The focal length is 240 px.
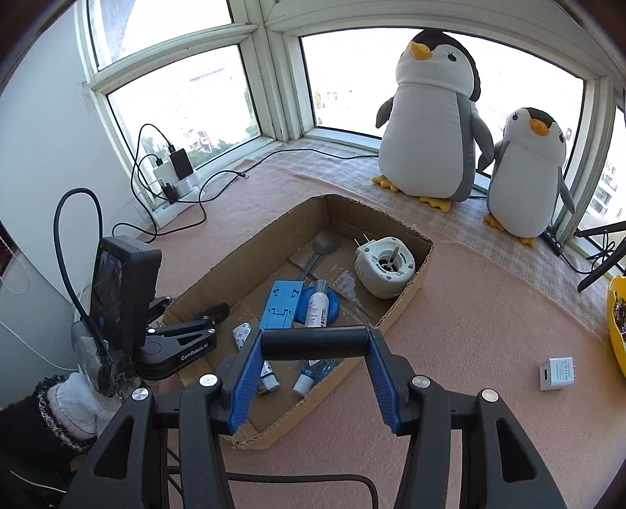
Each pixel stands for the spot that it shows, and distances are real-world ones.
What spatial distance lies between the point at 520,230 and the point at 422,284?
0.703 feet

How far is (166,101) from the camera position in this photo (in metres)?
0.380

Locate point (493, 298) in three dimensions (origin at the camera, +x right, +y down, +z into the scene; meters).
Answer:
(0.224, 0.032, 0.240)

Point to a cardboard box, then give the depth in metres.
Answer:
[250,243], 0.272 metres

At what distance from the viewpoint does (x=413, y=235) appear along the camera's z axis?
239 millimetres

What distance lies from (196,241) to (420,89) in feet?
1.445

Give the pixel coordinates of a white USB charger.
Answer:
(555,373)

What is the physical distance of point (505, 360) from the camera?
190 millimetres

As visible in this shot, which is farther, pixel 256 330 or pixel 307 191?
pixel 307 191

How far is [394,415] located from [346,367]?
0.127 metres

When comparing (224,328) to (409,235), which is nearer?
(409,235)

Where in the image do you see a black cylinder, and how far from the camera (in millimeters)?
(313, 345), 111 millimeters

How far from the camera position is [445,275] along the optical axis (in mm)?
273

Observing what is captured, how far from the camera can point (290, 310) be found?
252 millimetres

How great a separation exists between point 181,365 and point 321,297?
0.483ft

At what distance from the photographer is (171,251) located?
384mm

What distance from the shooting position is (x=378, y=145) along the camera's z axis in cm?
49.2

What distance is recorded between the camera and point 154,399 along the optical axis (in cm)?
6.3

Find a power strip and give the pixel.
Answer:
(173, 208)

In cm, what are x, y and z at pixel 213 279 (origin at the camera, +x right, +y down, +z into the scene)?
(-11.3, 0.9, 25.4)

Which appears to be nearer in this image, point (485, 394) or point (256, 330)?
point (485, 394)

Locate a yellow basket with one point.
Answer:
(617, 313)
